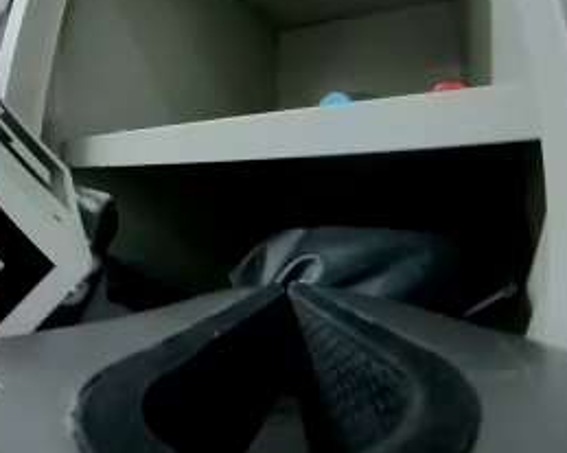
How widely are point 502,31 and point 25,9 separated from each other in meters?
0.295

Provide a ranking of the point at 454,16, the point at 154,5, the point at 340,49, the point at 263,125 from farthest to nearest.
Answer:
1. the point at 340,49
2. the point at 454,16
3. the point at 154,5
4. the point at 263,125

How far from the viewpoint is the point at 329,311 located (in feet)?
0.327

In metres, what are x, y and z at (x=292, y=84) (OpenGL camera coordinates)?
(0.014, 0.228, -0.499)

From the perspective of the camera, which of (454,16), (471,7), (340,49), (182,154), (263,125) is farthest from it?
(340,49)

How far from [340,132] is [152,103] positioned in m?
0.236

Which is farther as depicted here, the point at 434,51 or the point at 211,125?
the point at 434,51

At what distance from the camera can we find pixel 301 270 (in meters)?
0.150

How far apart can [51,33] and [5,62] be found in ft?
0.115

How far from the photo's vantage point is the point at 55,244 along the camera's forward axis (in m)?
0.073

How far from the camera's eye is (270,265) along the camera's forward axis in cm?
16.3

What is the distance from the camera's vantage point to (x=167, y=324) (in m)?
0.089

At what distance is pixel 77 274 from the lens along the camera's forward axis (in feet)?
0.253

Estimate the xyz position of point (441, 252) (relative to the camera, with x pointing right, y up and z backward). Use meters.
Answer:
(0.067, -0.014, -0.139)

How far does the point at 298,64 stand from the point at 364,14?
135 millimetres

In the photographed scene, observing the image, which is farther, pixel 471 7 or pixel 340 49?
pixel 340 49

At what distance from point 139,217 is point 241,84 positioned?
0.799ft

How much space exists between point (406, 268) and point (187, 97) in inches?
11.49

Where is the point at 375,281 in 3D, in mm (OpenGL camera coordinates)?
(37, -23, -138)

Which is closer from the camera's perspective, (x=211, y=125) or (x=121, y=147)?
(x=211, y=125)

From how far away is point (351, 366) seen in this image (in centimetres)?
8.8

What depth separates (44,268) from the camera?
0.073 metres

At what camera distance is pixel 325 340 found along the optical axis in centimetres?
9.9
